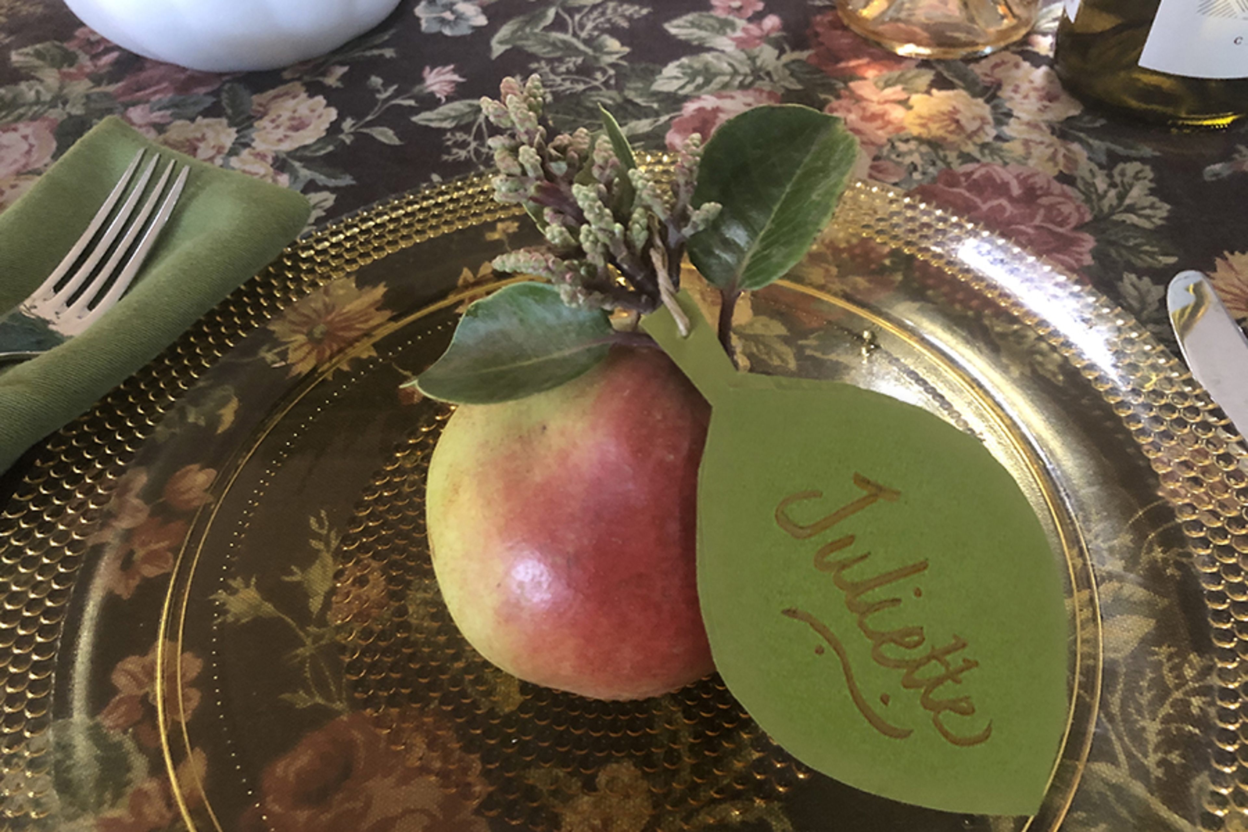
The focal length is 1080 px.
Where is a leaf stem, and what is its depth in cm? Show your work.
Position in the image: (728, 321)
Endpoints: (728, 288), (734, 366)
Size in pixels = √((734 - 728)² + (366 - 288)²) = 78 px
True size ≈ 1.6 cm
Depth = focal length · true size / size in pixels = 1080 · 1.6 / 78 = 22.2 cm
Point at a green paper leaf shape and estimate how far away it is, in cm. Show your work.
Position in the image: (875, 588)
Endpoints: (665, 311), (1032, 812)
Size in pixels = √((1032 - 665)² + (812 - 311)²) = 621 px
True size ≈ 11.7 cm
Depth = focal length · true size / size in pixels = 1080 · 11.7 / 621 = 20.3 cm
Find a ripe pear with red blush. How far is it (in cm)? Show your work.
Position in the image: (578, 529)
Endpoints: (578, 377), (580, 694)
Size in pixels = √((580 - 578)² + (694 - 377)²) = 317 px
True size ≈ 6.2 cm
Depth = focal length · true size / size in pixels = 1080 · 6.2 / 317 = 21.1 cm
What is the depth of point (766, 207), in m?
0.215
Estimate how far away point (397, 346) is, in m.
0.309
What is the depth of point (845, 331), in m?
0.305
